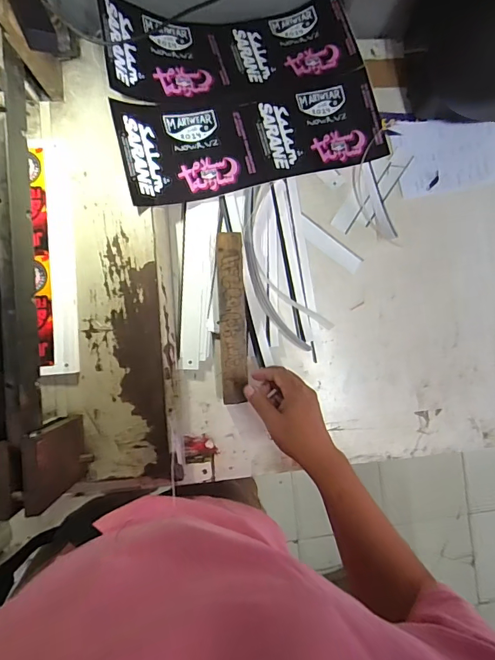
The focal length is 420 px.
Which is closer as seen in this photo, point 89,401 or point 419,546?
point 89,401

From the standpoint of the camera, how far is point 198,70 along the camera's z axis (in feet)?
2.132

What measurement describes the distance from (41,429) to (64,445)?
4.8 centimetres

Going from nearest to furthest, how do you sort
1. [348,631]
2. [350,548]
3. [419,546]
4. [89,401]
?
[348,631], [350,548], [89,401], [419,546]

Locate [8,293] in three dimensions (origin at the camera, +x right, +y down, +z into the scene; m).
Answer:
(-0.258, -0.040, 0.465)

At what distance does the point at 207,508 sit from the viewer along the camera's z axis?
2.027 feet

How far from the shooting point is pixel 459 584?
1.470 metres

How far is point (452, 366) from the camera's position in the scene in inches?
26.53

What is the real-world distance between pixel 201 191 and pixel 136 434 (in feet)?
1.218

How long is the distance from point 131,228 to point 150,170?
0.295 feet

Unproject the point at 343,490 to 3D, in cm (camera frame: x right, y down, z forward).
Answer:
(11.4, 18.7, 48.9)

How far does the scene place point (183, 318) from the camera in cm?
65.0

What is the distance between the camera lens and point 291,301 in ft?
2.193

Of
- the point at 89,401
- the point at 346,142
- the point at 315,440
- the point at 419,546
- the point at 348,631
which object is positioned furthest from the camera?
the point at 419,546

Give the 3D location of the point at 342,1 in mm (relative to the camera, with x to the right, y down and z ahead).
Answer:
(151, -522, 640)

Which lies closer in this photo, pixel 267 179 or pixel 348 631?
pixel 348 631

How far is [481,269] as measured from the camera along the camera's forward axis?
676 millimetres

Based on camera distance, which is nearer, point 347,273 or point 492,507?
point 347,273

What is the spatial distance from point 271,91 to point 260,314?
0.357 metres

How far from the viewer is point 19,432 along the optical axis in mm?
466

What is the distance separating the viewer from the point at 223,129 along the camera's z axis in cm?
64.2

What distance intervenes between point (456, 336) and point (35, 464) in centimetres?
62.3

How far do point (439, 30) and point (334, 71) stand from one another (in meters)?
0.163
